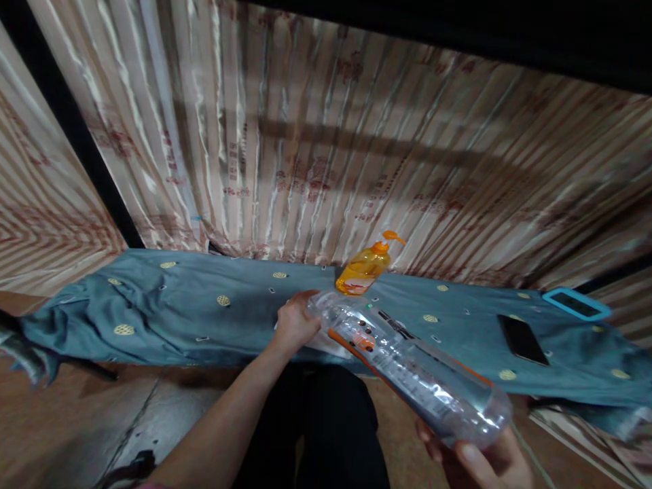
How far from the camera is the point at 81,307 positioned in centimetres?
39.6

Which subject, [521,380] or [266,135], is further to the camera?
[266,135]

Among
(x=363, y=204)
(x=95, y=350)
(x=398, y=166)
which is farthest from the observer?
(x=363, y=204)

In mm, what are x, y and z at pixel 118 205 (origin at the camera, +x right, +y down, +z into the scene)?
(-516, -129, 501)

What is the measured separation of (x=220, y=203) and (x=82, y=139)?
1.649 feet

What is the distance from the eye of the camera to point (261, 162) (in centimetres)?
81.1

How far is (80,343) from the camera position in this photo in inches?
14.28

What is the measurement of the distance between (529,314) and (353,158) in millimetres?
904

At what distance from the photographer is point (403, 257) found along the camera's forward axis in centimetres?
107.3

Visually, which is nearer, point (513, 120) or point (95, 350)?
point (95, 350)

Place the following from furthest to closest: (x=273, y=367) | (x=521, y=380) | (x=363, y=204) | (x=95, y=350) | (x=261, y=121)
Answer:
(x=363, y=204) → (x=261, y=121) → (x=521, y=380) → (x=95, y=350) → (x=273, y=367)

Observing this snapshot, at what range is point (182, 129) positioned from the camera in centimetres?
70.5

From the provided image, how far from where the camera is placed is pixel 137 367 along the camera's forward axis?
66.9 cm

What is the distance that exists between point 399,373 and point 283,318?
0.181 metres

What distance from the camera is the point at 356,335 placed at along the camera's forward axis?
258 mm

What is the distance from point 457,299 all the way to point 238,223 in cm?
92.6

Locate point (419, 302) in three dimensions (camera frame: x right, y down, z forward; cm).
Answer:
(27.8, 23.1, 67.3)

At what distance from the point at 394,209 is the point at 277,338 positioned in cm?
83.7

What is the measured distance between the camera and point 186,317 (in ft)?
1.466

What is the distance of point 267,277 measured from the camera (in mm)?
614

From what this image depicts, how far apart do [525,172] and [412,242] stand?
54.5 cm

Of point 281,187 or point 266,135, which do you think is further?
point 281,187

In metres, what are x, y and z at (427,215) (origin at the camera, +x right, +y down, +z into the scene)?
(0.420, -0.156, 0.959)
